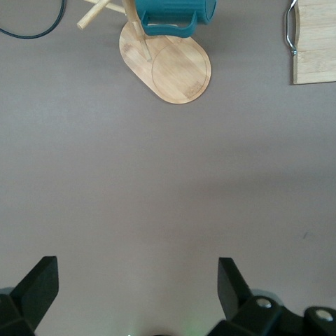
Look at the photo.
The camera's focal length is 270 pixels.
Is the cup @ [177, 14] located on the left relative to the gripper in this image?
no
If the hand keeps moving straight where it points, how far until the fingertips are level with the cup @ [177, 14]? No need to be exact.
roughly 23 centimetres
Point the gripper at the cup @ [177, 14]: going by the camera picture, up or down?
up
